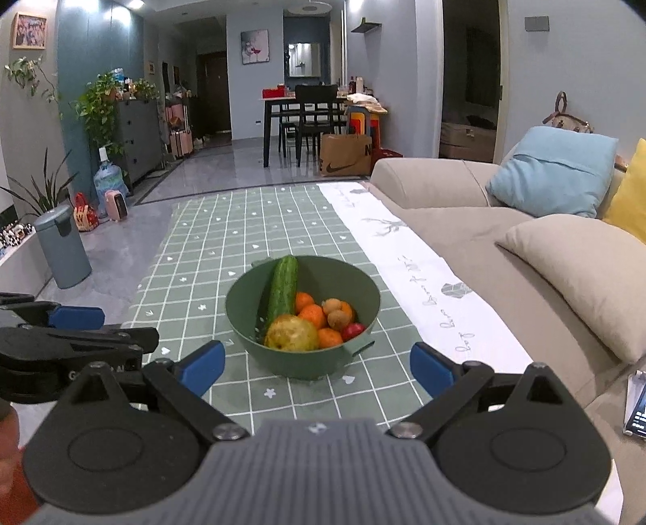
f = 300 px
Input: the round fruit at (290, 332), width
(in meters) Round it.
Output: About 0.06 m
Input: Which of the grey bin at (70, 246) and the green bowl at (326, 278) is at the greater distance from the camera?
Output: The grey bin
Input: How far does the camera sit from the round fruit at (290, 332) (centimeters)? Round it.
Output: About 32 cm
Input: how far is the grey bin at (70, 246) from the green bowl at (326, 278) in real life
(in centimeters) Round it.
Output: About 147 cm
